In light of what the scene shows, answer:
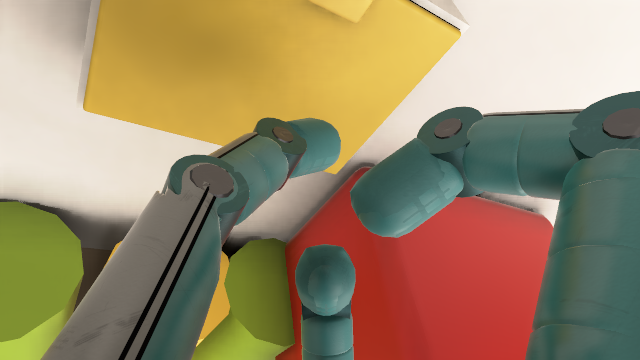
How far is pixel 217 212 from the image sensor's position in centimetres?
8.1

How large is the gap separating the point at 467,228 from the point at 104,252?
31.4cm

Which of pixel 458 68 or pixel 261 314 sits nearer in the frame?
pixel 458 68

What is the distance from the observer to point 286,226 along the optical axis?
360 millimetres

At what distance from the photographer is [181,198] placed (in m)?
0.08

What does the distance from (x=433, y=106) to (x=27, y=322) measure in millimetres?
292

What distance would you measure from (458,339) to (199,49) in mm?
212

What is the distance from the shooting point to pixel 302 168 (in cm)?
12.3

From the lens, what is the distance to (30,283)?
0.810ft

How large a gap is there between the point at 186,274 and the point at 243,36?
111 mm

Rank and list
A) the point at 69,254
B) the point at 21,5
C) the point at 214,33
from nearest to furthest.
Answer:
1. the point at 214,33
2. the point at 21,5
3. the point at 69,254

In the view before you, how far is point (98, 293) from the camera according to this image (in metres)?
0.06

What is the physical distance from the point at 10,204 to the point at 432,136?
299 mm

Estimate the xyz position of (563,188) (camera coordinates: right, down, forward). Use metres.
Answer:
(0.045, 0.002, 0.072)

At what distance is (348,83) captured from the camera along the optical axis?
0.584 ft

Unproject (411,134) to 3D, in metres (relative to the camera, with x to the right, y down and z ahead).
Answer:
(0.068, -0.034, 0.284)

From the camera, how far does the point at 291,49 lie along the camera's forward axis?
15.9 centimetres

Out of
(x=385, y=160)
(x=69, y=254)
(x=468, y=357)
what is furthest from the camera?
(x=69, y=254)

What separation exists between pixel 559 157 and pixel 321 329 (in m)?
0.09

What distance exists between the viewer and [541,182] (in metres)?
0.08

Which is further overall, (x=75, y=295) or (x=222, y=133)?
(x=75, y=295)

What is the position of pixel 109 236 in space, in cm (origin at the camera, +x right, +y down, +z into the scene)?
(-17.9, 4.8, 32.7)

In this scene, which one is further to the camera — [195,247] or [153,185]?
[153,185]
